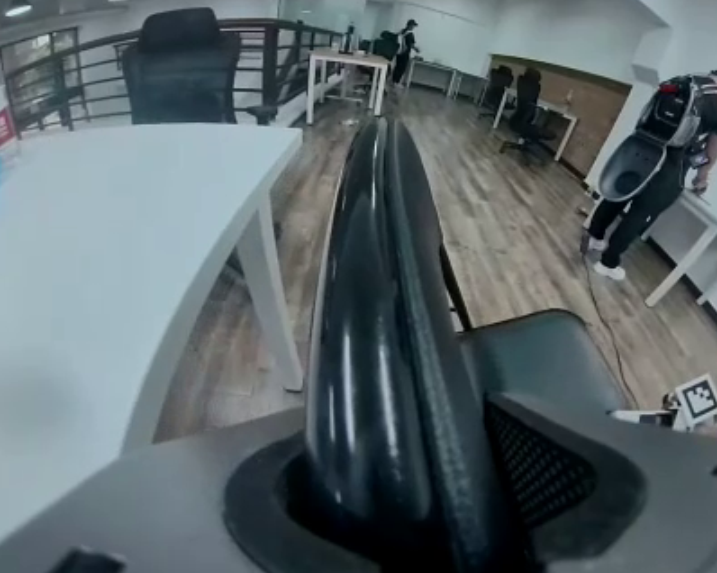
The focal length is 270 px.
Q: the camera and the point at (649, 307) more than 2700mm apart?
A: No
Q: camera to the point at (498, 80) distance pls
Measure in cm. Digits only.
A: 366.7
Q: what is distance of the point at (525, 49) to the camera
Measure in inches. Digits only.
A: 137.0
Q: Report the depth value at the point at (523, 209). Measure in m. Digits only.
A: 1.891
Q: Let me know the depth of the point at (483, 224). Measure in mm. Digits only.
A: 1665
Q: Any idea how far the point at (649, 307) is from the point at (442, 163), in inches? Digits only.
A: 84.5
